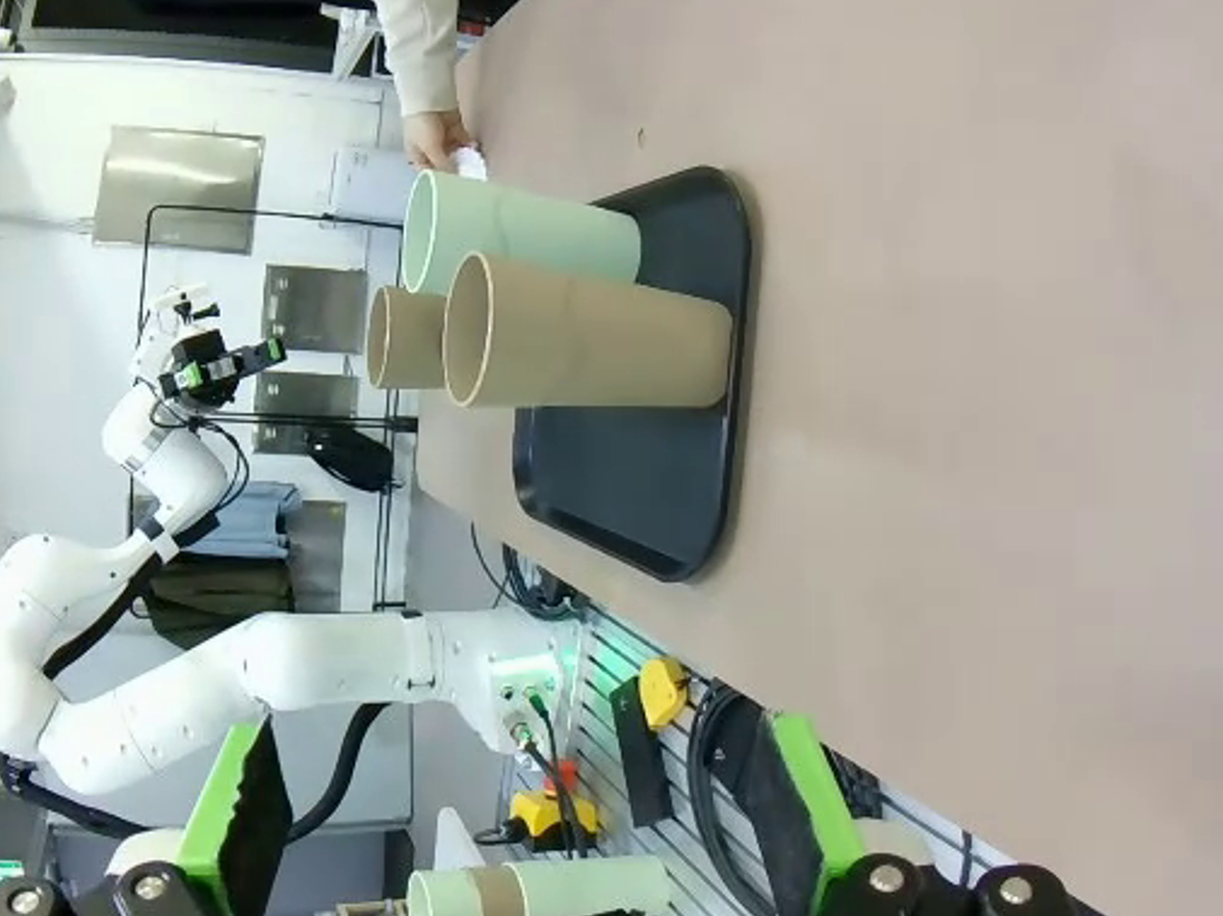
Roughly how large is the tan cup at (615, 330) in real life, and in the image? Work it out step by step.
Real size ≈ 16.7 cm
Endpoints: (445, 329), (731, 332)
Size in the image = √((731 − 445)² + (332 − 329)²) = 286 px
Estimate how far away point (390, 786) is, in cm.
461.6
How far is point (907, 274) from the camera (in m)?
0.37
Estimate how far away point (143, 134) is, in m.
3.72
